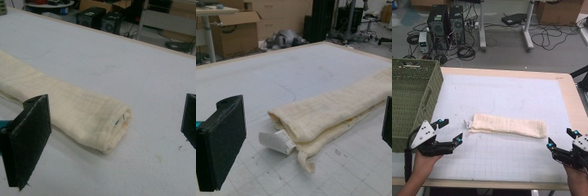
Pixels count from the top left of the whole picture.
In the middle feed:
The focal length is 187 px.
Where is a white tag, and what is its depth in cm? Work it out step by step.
Location: (276, 141)
Endpoints: (259, 132), (294, 146)
Span in the image = sqrt((294 - 259)**2 + (146 - 132)**2) = 38 px
Physical span ~ 4.1 cm
Depth = focal length * physical span / span in the image = 187 * 4.1 / 38 = 20.2 cm
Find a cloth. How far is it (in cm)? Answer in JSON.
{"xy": [341, 108], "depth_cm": 25.8}
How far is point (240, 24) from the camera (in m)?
2.274
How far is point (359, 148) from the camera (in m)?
0.222
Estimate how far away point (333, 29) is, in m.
3.813
